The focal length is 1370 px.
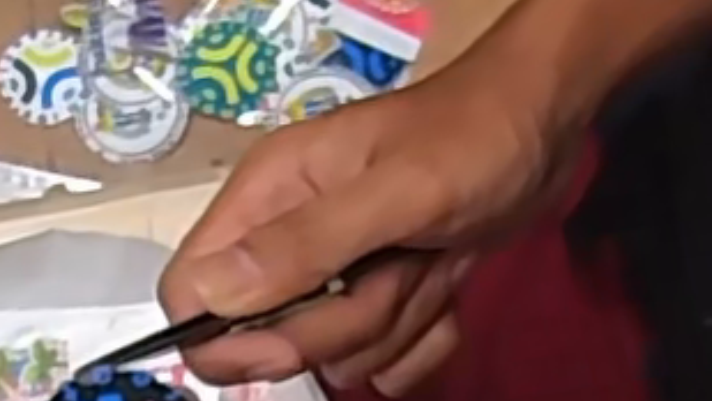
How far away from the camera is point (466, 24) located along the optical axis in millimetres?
784

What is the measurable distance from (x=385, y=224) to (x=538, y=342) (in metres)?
0.40

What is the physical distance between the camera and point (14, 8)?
780 mm

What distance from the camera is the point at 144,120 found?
29.88 inches

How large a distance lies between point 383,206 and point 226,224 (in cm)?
4.5

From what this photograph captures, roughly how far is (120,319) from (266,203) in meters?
0.21

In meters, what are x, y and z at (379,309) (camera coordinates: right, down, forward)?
(0.006, 0.030, 0.384)

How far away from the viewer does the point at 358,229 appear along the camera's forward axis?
360 mm

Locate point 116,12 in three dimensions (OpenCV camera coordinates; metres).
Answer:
(-0.137, -0.107, 0.768)

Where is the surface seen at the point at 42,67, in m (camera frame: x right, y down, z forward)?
(-0.178, -0.075, 0.763)

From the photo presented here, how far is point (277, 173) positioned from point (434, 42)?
1.351 ft

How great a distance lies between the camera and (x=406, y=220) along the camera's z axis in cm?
36.3

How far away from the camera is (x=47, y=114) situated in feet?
2.50

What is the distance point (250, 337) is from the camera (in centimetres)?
36.2

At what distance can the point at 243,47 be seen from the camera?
0.77 meters

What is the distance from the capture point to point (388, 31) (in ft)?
2.54
